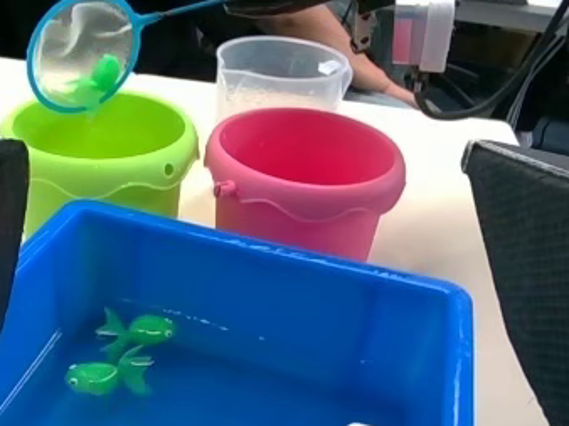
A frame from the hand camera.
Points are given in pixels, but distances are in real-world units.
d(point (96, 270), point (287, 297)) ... 100 millimeters
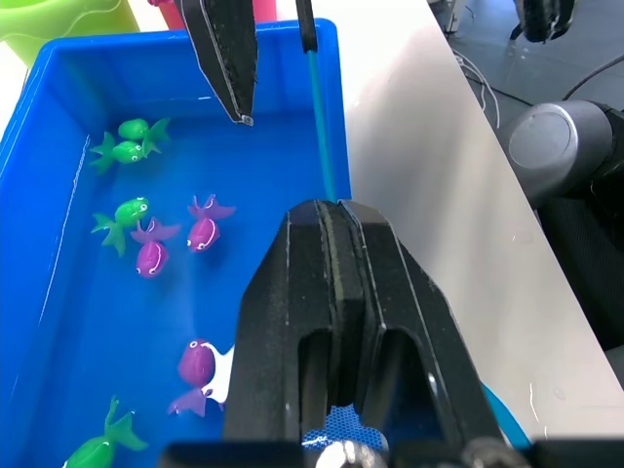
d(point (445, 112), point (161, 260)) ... 267 millimeters
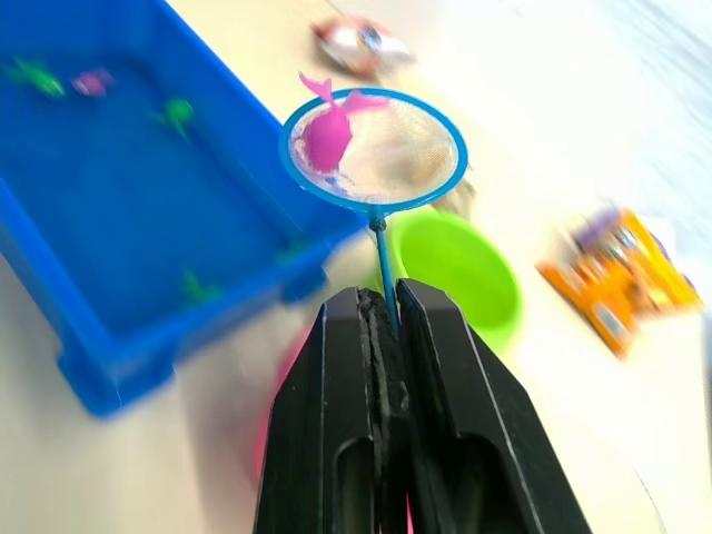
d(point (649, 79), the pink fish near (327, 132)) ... 653 millimeters
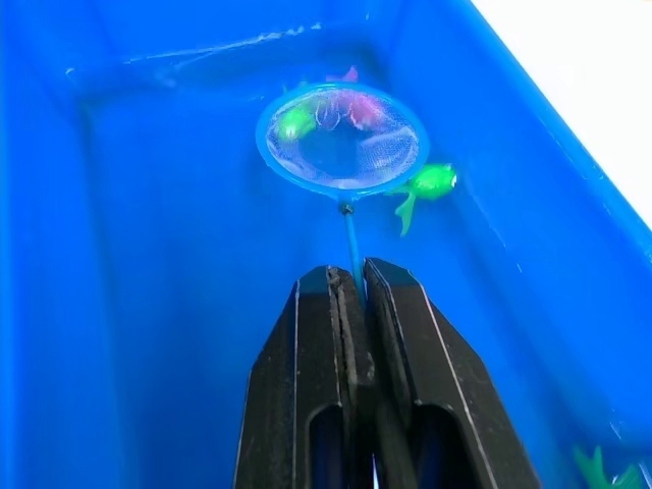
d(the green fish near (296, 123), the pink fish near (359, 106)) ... 28 millimeters
